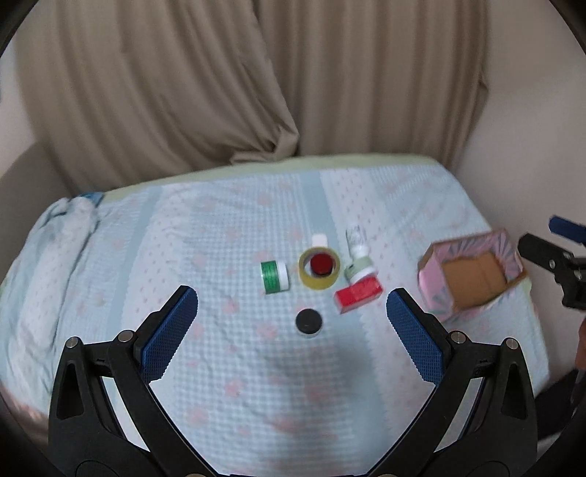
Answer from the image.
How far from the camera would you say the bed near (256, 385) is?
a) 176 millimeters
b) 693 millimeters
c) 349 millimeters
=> c)
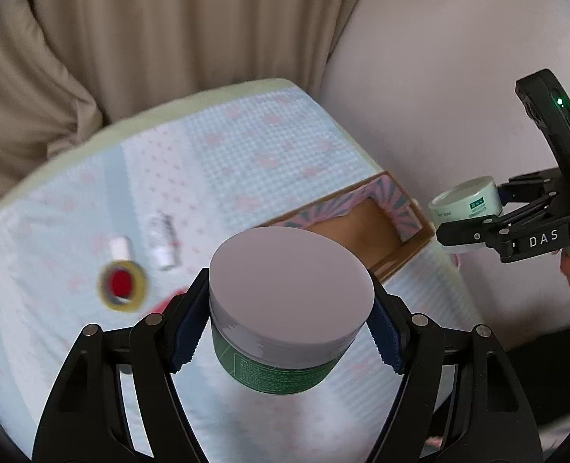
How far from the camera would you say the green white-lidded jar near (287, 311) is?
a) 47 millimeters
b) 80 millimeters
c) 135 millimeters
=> b)
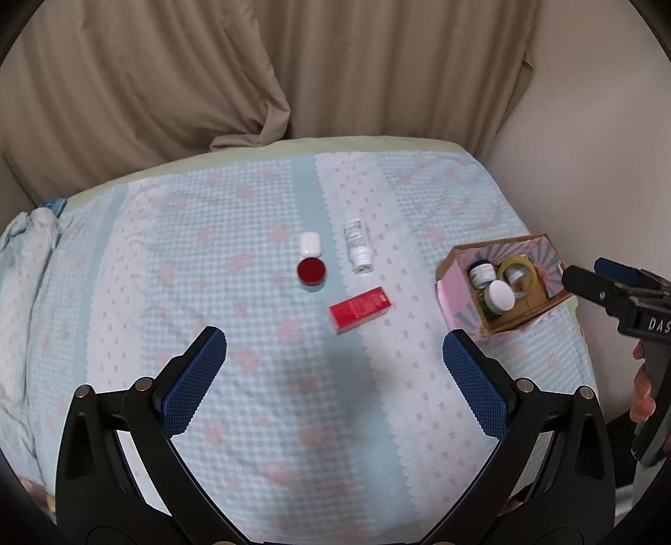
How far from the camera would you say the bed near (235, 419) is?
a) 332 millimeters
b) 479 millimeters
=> a)
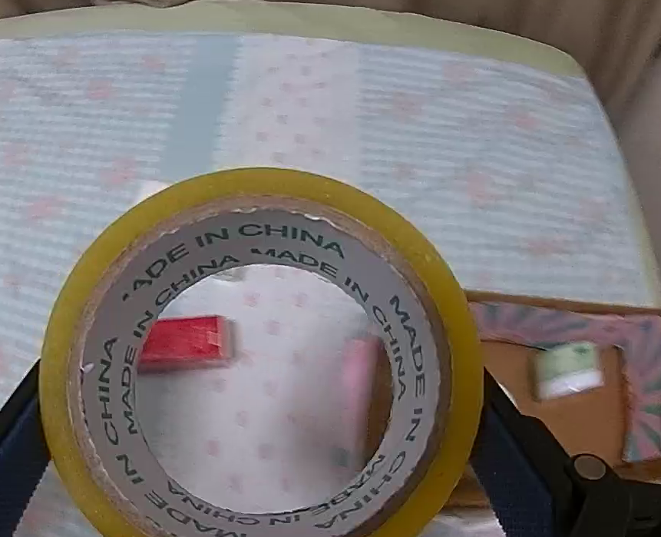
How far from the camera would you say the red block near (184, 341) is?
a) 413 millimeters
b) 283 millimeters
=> a)
